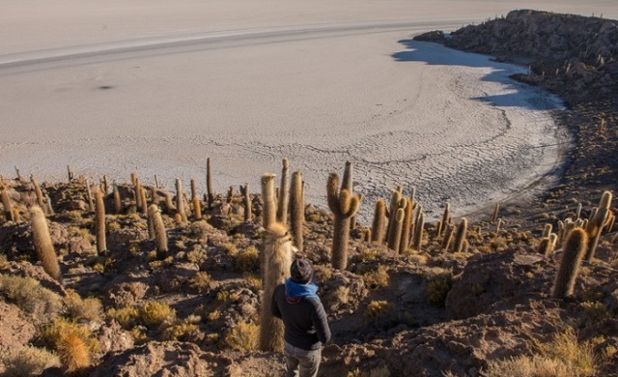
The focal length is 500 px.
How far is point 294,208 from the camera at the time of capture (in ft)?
35.3

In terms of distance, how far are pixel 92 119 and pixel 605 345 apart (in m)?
33.0

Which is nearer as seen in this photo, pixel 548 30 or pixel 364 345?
pixel 364 345

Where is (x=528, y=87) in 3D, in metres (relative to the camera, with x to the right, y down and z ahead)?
(18.07, -8.30, 40.91)

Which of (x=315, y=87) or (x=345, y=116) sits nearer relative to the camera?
(x=345, y=116)

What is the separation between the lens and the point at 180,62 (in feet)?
160

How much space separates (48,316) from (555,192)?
21464 millimetres

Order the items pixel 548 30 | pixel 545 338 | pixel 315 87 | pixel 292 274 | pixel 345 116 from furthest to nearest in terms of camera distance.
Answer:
pixel 548 30, pixel 315 87, pixel 345 116, pixel 545 338, pixel 292 274

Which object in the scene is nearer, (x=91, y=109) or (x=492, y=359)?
(x=492, y=359)

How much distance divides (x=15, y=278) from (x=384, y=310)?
580cm

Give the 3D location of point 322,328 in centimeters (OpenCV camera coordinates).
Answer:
(12, 128, 457)

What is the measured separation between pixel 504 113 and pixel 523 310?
3028 cm

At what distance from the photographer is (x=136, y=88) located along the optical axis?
131ft

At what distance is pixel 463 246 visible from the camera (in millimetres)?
15734

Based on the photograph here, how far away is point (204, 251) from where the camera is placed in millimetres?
10859

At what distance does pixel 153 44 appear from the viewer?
57.9 meters

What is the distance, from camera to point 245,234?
13.3 meters

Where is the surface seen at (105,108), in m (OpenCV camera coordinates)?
(-14.19, -5.56, 34.72)

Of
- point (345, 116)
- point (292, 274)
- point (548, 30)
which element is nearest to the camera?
point (292, 274)

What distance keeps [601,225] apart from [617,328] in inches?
238

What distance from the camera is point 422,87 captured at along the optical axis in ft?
135

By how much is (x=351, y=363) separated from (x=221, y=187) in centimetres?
1851

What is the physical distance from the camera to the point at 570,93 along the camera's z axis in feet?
125
